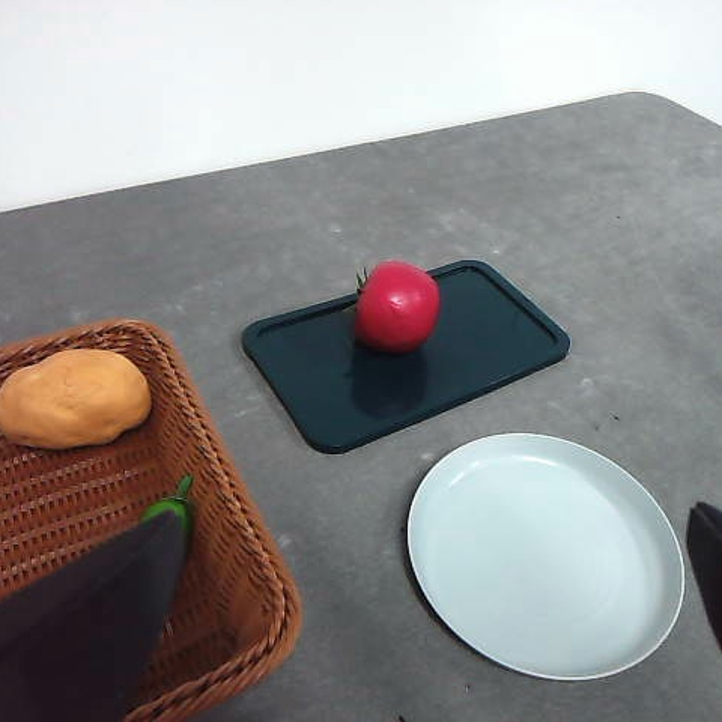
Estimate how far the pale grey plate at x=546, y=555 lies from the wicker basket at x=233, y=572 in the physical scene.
about 20.6 cm
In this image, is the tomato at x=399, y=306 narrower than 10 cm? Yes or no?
yes
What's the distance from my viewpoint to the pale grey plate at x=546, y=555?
about 47.0 cm
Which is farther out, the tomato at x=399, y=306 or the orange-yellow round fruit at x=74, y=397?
the tomato
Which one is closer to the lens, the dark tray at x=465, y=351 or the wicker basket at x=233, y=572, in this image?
the wicker basket
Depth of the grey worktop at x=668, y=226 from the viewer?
about 84.1 cm
